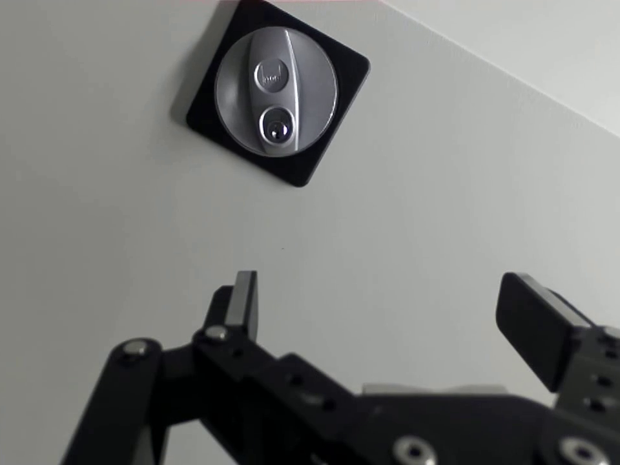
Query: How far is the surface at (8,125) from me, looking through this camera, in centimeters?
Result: Around 29.7 cm.
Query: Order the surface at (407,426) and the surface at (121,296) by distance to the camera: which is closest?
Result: The surface at (407,426).
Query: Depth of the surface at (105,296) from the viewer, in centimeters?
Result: Around 31.9 cm.
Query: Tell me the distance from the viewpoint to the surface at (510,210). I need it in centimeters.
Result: Around 30.7 cm.
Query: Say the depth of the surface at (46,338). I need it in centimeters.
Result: Around 32.4 cm.
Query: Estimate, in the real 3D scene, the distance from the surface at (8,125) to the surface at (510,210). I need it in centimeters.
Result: Around 35.1 cm.
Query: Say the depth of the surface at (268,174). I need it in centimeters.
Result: Around 30.6 cm.
